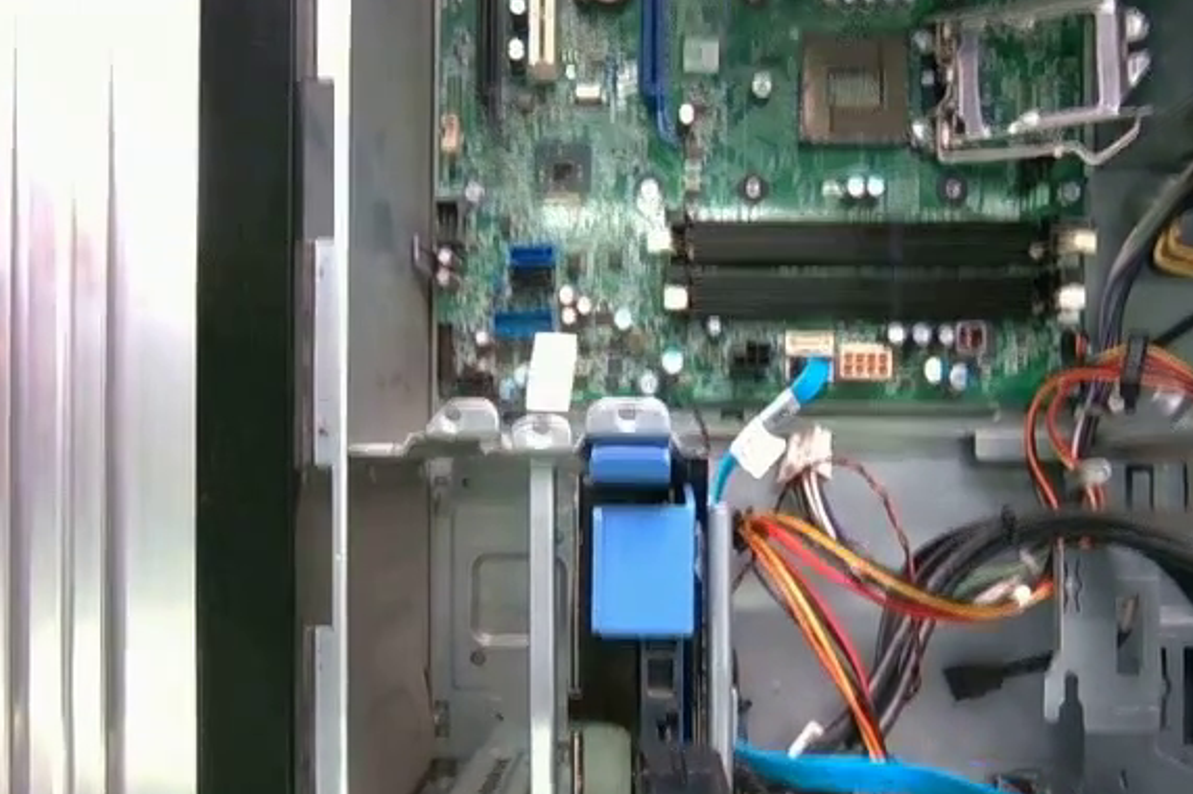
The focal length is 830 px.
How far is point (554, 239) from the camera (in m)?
0.312
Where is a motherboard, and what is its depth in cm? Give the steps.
Pixel: (698, 182)
Edges: (439, 178), (1083, 178)
Span in the image = 1083 − 439 = 644 px
True span ≈ 24.3 cm
Distance = focal length × true span / span in the image = 830 × 24.3 / 644 = 31.3 cm
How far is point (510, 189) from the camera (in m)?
0.312
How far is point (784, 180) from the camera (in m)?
0.311
